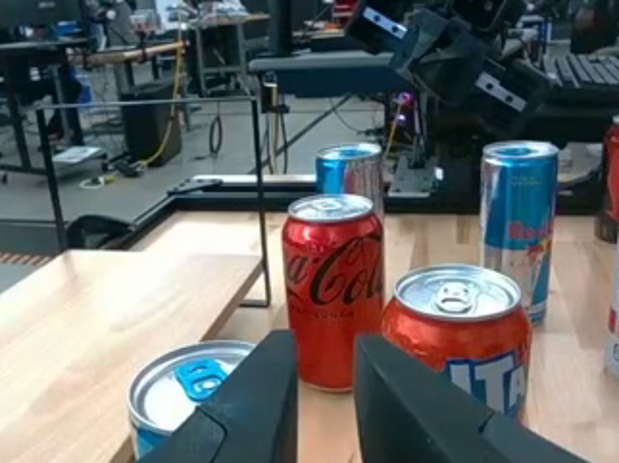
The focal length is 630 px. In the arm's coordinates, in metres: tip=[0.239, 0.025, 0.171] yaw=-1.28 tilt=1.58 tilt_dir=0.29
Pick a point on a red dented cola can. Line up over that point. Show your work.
Red dented cola can: at (333, 227)
Where the gripper would land: below the image
Gap right in the image ~ 0.025 m
Gap up in the image ~ 0.264 m
Image right, in the arm's axes = (cos(yaw), sin(yaw)) = (cos(-1.28), sin(-1.28)) = (0.287, -0.958)
Image up, in the arm's axes = (-sin(yaw), cos(yaw)) = (0.958, 0.287)
Move = gap right * image right + gap up * image up = 0.025 * (0.287, -0.958) + 0.264 * (0.958, 0.287) = (0.260, 0.052) m
Target = tip + move = (0.239, 0.025) + (0.260, 0.052) = (0.499, 0.077) m
Distance to move = sqrt(0.260**2 + 0.052**2) = 0.265 m
Already lined up (within 0.02 m)? 0.265 >= 0.02, so no
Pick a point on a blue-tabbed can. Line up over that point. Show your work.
Blue-tabbed can: at (518, 160)
Where the gripper would land: below the image
Gap right in the image ~ 0.159 m
Gap up in the image ~ 0.330 m
Image right, in the arm's axes = (cos(yaw), sin(yaw)) = (cos(-1.28), sin(-1.28)) = (0.287, -0.958)
Image up, in the arm's axes = (-sin(yaw), cos(yaw)) = (0.958, 0.287)
Move = gap right * image right + gap up * image up = 0.159 * (0.287, -0.958) + 0.330 * (0.958, 0.287) = (0.362, -0.058) m
Target = tip + move = (0.239, 0.025) + (0.362, -0.058) = (0.601, -0.033) m
Distance to move = sqrt(0.362**2 + (-0.058)**2) = 0.367 m
Already lined up (within 0.02 m)? 0.367 >= 0.02, so no
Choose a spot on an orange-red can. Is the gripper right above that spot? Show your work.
Orange-red can: at (458, 323)
Where the gripper would land: below the image
Gap right in the image ~ 0.063 m
Gap up in the image ~ 0.134 m
Image right, in the arm's axes = (cos(yaw), sin(yaw)) = (cos(-1.28), sin(-1.28)) = (0.287, -0.958)
Image up, in the arm's axes = (-sin(yaw), cos(yaw)) = (0.958, 0.287)
Move = gap right * image right + gap up * image up = 0.063 * (0.287, -0.958) + 0.134 * (0.958, 0.287) = (0.146, -0.022) m
Target = tip + move = (0.239, 0.025) + (0.146, -0.022) = (0.385, 0.003) m
Distance to move = sqrt(0.146**2 + (-0.022)**2) = 0.148 m
Lined up (within 0.02 m)? 0.148 >= 0.02, so no
